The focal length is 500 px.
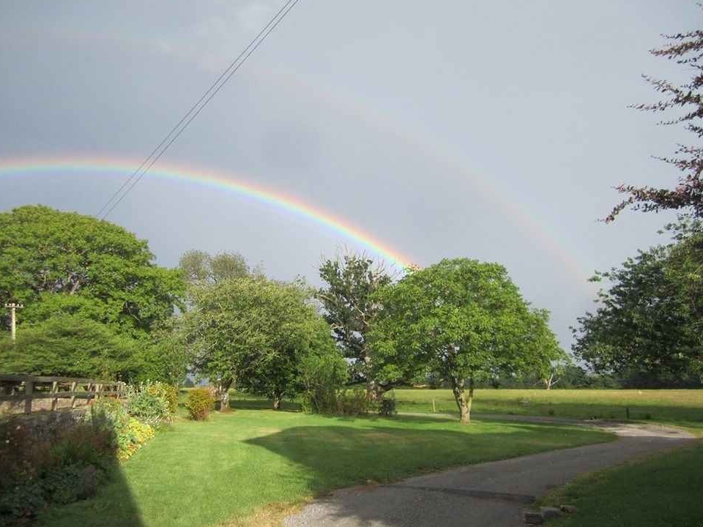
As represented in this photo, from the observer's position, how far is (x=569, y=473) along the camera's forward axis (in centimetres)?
1283

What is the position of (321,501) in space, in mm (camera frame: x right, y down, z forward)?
(-605, 4761, 9885)

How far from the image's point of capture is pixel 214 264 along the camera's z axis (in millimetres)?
61080

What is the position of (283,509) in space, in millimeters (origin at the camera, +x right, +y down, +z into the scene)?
(-1250, 4543, 9159)

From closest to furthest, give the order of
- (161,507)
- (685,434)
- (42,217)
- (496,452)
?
1. (161,507)
2. (496,452)
3. (685,434)
4. (42,217)

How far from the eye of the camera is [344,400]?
36914 mm

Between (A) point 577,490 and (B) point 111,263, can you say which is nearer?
(A) point 577,490

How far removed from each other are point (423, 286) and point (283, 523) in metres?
24.3

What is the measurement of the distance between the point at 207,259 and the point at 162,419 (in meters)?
41.9

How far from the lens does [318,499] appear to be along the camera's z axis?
1009cm

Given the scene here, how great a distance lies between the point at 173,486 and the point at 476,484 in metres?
6.74

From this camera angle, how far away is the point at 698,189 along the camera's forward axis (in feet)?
19.3

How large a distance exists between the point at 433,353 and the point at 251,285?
16.4 m

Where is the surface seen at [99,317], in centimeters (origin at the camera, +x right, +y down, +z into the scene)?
(-1976, 423, 3912)

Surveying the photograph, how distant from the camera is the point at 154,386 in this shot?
22.5 m

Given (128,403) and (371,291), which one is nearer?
(128,403)

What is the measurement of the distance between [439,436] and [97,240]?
1289 inches

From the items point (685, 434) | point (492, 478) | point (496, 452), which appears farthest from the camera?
point (685, 434)

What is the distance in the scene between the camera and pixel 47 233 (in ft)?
127

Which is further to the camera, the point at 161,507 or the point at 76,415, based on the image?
the point at 76,415

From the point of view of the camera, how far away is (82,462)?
34.8 ft

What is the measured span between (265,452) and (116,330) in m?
29.1

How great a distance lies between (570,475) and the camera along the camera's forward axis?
1261 centimetres
